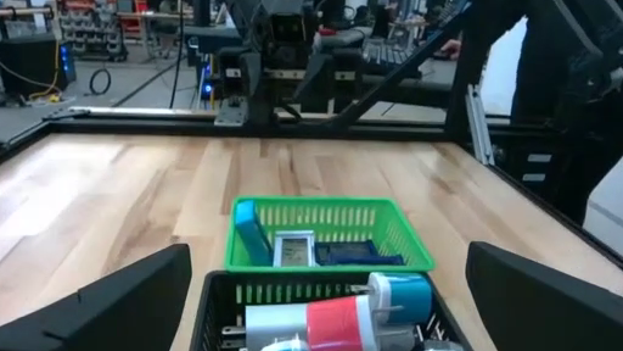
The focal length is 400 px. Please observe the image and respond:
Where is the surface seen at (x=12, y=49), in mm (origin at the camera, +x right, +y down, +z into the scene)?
(-2922, -1231, 3734)

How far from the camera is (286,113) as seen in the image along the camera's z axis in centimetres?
77.1

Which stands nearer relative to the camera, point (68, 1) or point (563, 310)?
point (563, 310)

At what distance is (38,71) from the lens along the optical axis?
12.839ft

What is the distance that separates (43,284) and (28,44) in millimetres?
4570

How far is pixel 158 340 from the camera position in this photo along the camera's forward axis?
8.5cm

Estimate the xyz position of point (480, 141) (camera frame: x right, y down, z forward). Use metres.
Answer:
(0.281, -0.055, 0.672)

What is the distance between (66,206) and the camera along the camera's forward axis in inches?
17.11

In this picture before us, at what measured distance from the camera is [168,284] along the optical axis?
9.0 centimetres

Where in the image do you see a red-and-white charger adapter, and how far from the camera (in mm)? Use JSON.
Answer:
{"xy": [327, 324], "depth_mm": 203}

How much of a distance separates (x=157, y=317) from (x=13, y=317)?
0.283 metres

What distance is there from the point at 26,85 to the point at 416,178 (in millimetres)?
4600

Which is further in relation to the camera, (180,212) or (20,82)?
(20,82)

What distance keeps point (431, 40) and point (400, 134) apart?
16.5 cm

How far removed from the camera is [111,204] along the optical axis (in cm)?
44.8

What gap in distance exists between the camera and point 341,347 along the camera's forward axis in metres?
0.198

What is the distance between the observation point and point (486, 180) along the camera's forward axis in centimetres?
58.4

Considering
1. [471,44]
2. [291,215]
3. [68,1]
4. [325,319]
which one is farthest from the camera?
[68,1]
